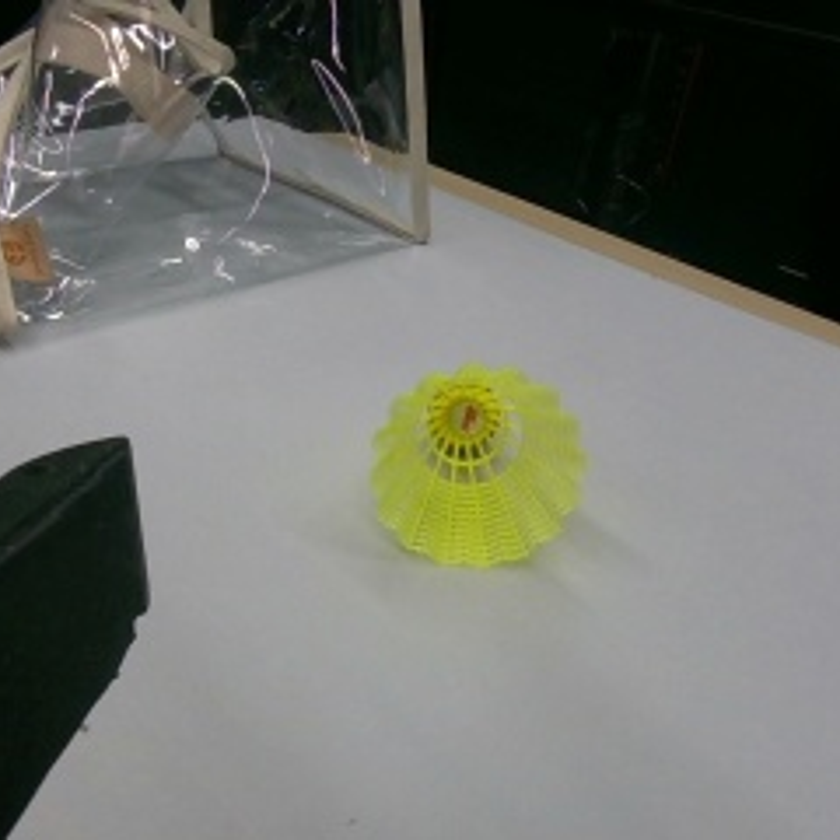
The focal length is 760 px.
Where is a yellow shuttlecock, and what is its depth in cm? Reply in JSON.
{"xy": [481, 463], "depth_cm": 27.2}
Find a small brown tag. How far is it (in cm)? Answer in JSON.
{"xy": [22, 239], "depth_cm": 32.7}
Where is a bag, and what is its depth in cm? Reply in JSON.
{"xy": [162, 155], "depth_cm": 42.6}
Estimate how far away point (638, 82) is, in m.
1.869
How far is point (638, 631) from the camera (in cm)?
22.8
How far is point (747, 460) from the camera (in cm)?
31.0
